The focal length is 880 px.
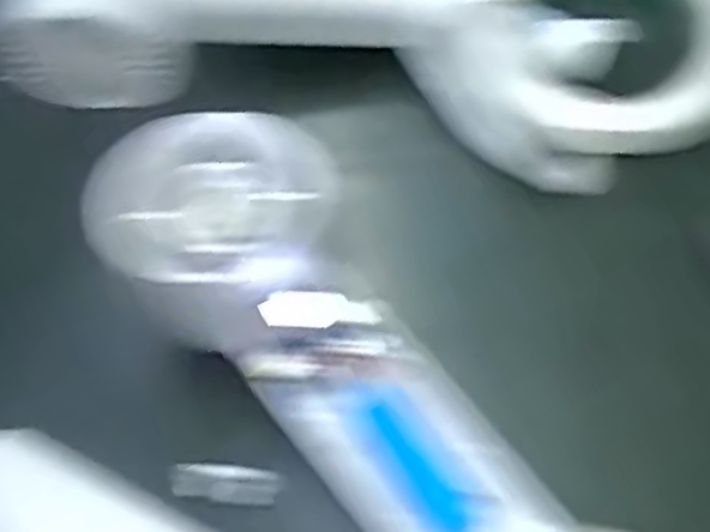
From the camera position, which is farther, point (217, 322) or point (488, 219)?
point (488, 219)

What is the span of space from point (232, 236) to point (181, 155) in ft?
0.098

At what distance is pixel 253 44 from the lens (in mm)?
336

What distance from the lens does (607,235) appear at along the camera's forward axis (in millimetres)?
300

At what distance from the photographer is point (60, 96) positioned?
0.335 metres

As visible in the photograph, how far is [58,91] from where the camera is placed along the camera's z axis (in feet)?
1.092

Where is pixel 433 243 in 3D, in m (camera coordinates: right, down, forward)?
(0.027, -0.008, 0.303)

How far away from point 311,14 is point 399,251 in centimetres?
9.3

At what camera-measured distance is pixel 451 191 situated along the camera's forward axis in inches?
12.14

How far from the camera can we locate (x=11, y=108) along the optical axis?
48.04 inches

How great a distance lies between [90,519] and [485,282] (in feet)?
0.461

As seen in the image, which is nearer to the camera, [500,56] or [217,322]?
[217,322]

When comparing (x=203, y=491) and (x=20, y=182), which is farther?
(x=20, y=182)

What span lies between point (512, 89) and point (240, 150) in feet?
0.346

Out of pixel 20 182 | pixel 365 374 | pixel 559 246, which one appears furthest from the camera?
pixel 20 182

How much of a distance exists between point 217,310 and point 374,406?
0.052m

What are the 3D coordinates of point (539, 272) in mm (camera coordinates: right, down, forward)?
(63, 2, 299)

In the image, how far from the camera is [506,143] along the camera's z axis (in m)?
0.306

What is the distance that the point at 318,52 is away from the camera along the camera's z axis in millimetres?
339

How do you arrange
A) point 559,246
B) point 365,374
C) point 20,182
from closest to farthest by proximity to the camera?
point 365,374, point 559,246, point 20,182

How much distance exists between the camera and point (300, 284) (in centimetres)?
25.8

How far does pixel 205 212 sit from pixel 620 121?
0.492 feet

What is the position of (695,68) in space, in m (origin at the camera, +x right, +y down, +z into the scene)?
(0.123, -0.071, 0.305)
